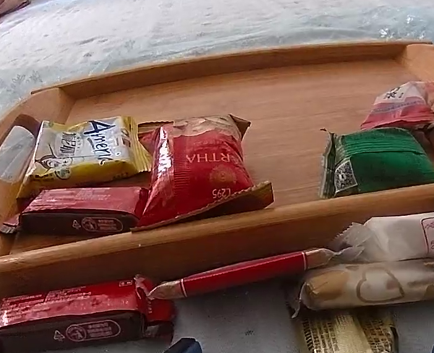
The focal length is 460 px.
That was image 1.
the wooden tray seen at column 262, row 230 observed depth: 18.8 centimeters
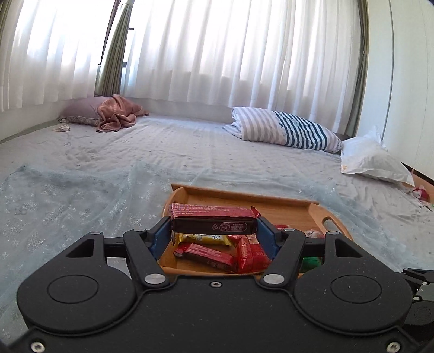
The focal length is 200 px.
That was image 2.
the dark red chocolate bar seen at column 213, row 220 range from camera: 14.1 centimeters
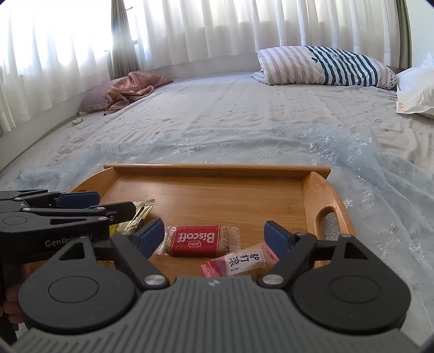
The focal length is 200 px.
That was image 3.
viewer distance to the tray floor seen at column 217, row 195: 25.6 centimeters
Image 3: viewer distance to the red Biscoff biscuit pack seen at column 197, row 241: 19.1 centimeters
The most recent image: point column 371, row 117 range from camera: 46.9 centimeters
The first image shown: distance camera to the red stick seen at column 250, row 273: 17.2 centimeters
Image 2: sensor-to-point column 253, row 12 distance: 134.5 centimeters
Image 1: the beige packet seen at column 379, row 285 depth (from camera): 15.7 centimeters
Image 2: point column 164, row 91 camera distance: 159.2 centimeters
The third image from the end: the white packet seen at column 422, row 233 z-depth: 16.1 centimeters
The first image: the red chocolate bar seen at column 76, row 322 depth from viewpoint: 16.7 centimeters
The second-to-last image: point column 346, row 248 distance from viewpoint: 7.7 centimeters
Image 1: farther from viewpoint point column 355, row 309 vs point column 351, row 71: point column 351, row 71
